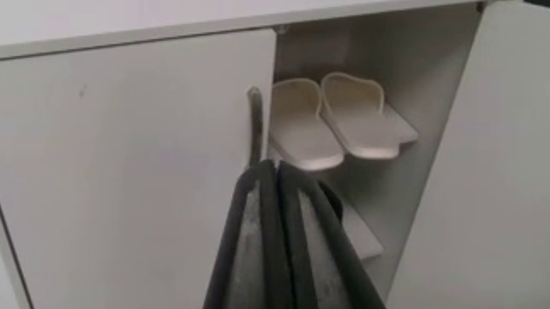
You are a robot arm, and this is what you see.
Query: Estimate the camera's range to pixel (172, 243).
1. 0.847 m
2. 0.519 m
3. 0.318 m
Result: 2
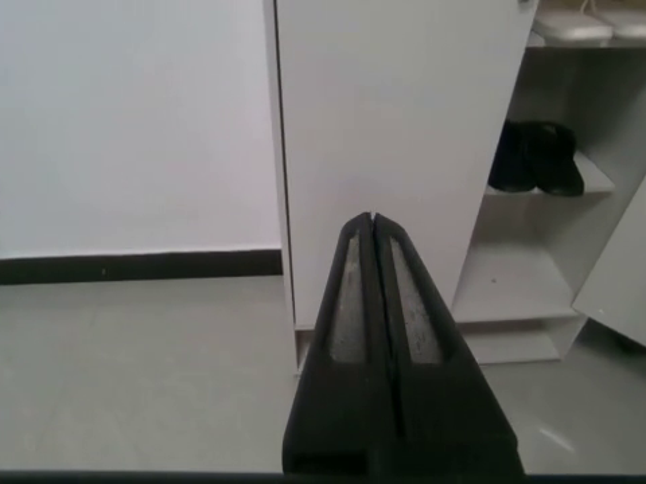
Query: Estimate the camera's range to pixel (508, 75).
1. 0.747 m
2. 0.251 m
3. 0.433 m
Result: 3
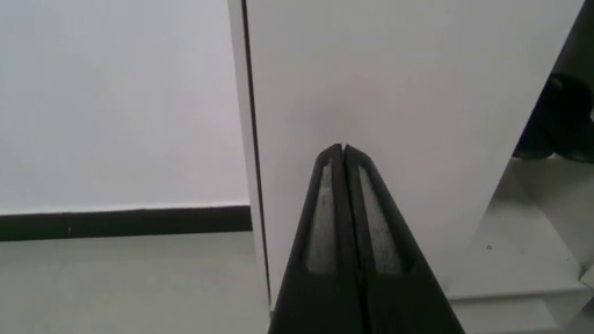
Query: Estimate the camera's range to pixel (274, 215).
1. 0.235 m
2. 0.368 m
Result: 2
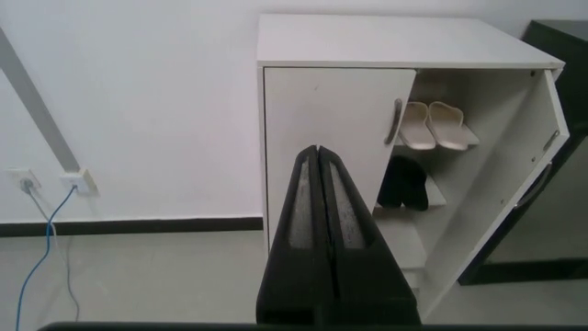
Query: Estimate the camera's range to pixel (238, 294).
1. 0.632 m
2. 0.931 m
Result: 2
